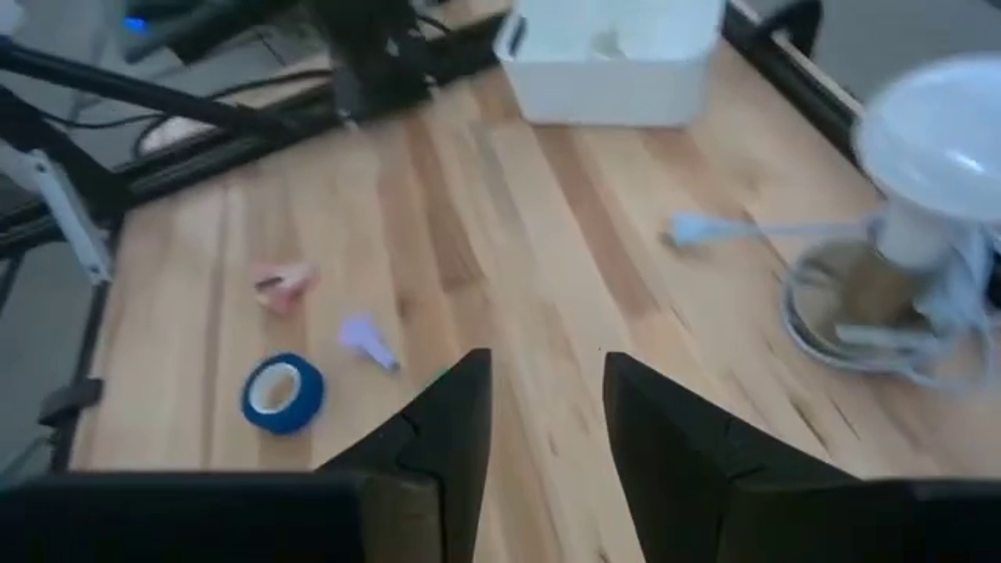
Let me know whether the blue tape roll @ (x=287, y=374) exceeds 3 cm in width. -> Yes.
